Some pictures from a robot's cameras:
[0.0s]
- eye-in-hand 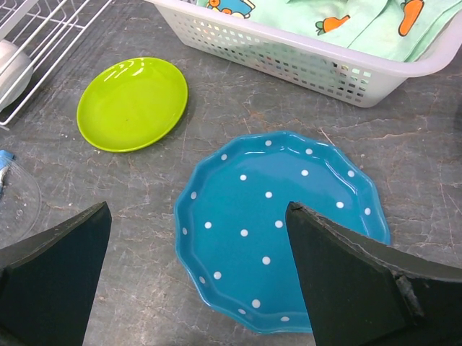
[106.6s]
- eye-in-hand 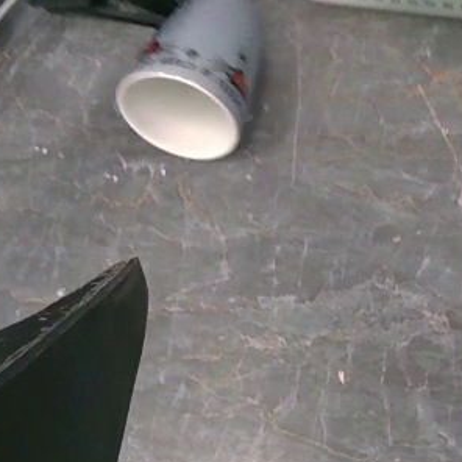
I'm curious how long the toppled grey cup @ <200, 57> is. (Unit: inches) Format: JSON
{"result_in": 4.1}
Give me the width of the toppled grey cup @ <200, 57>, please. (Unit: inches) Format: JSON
{"result_in": 2.5}
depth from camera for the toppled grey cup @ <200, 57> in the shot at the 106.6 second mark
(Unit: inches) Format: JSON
{"result_in": 14.1}
